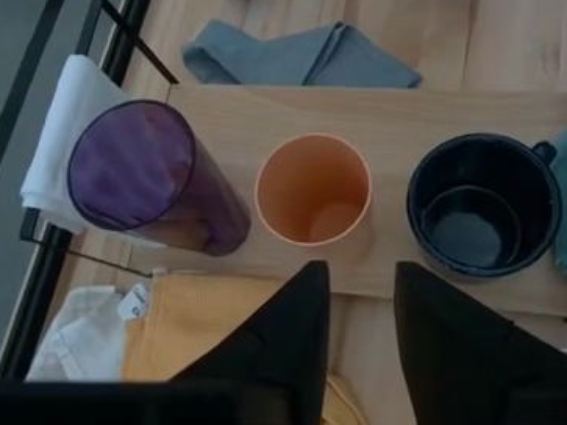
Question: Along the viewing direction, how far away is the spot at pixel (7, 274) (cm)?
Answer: Around 156.0 cm.

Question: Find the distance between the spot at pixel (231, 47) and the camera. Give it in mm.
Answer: Estimated at 569 mm.

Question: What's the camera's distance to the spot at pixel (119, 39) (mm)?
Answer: Maybe 605 mm.

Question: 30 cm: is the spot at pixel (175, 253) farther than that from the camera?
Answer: Yes

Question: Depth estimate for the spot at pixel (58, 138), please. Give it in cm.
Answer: The depth is 36.6 cm.

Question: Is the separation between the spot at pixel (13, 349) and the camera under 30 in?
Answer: Yes

